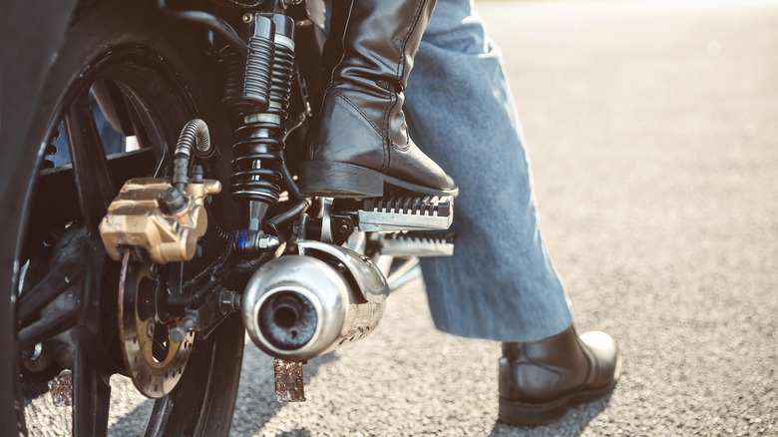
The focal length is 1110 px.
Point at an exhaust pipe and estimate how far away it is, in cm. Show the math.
Pixel: (313, 301)
Edges: (243, 322), (385, 279)
Span in pixels = √((385 − 243)² + (322 − 279)²) = 148 px
Physical span ≈ 18.4 cm
Depth = focal length × physical span / span in pixels = 1110 × 18.4 / 148 = 138.0 cm
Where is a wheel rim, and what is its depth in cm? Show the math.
Pixel: (83, 234)
Edges: (98, 432), (107, 52)
Span in pixels = √((107 − 98)² + (432 − 52)²) = 380 px
Physical span ≈ 48.5 cm
Depth = focal length × physical span / span in pixels = 1110 × 48.5 / 380 = 141.7 cm
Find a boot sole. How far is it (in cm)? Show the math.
Pixel: (355, 181)
Edges: (301, 175), (457, 193)
Span in pixels = √((457 − 301)² + (193 − 175)²) = 157 px
Physical span ≈ 21.5 cm
Depth = focal length × physical span / span in pixels = 1110 × 21.5 / 157 = 152.0 cm
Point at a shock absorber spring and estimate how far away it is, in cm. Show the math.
Pixel: (264, 128)
Edges: (248, 229), (280, 14)
Span in pixels = √((280 − 248)² + (229 − 14)²) = 217 px
Physical span ≈ 29.5 cm
Depth = focal length × physical span / span in pixels = 1110 × 29.5 / 217 = 150.9 cm
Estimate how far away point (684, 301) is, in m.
2.500
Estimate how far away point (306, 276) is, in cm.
138.0
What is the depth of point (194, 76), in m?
1.523
